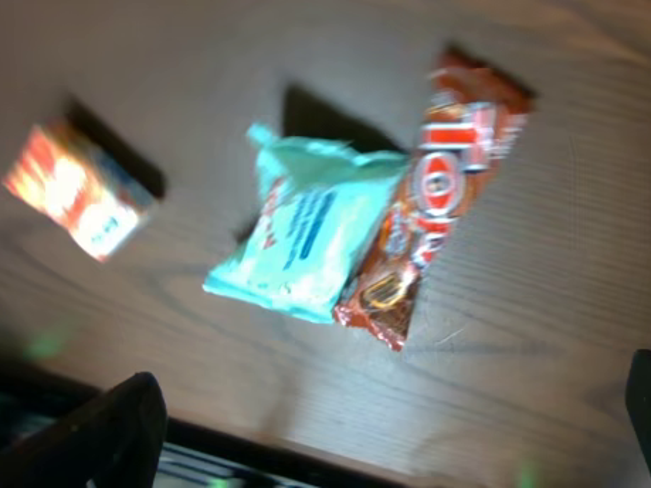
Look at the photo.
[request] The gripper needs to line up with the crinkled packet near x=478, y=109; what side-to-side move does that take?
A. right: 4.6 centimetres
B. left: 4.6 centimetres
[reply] A
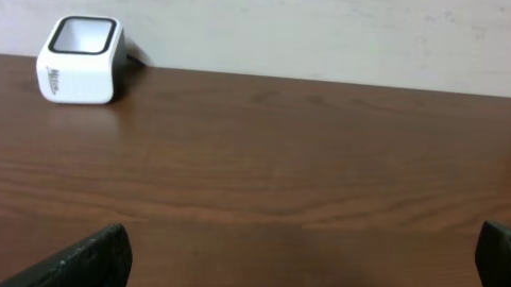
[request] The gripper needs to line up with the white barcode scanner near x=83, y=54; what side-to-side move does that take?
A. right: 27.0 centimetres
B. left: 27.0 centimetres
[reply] B
